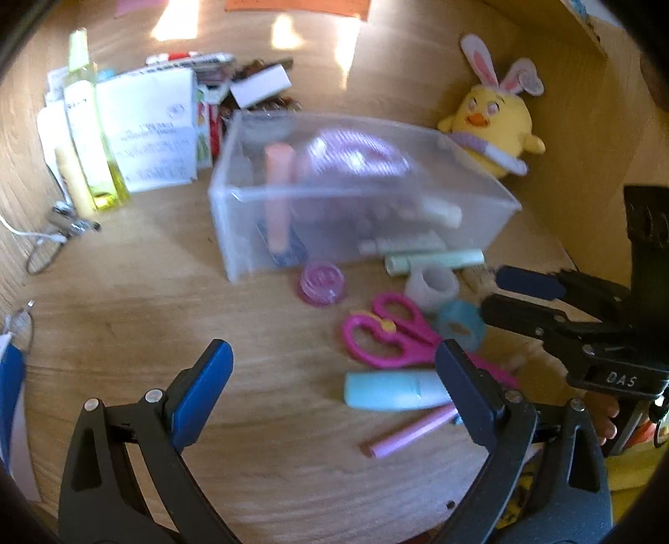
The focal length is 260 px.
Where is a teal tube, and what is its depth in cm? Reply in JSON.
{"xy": [393, 391], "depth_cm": 13.3}
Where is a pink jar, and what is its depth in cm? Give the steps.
Position in the image: (322, 283)
Opposite edges: (297, 284), (345, 284)
Size in pixels = 345 - 297 = 48 px
Physical size ≈ 3.3 cm
Distance from the camera = focal length * physical size / size in pixels = 260 * 3.3 / 48 = 17.9 cm
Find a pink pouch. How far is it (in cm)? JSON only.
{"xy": [356, 155], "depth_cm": 13.1}
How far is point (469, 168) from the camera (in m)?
0.249
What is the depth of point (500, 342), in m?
0.179
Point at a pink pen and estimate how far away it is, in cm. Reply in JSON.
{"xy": [412, 433], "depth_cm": 12.2}
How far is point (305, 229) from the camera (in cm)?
16.1
